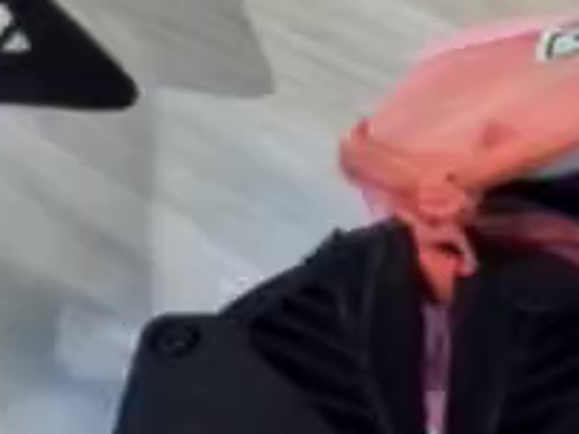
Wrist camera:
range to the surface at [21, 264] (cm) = 34.5
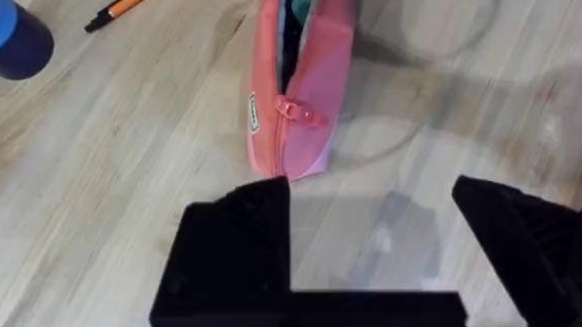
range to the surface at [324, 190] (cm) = 38.3
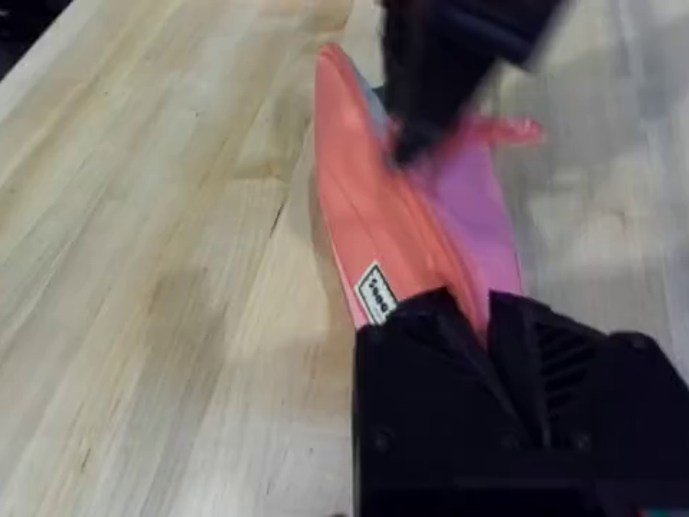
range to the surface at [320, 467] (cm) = 24.9
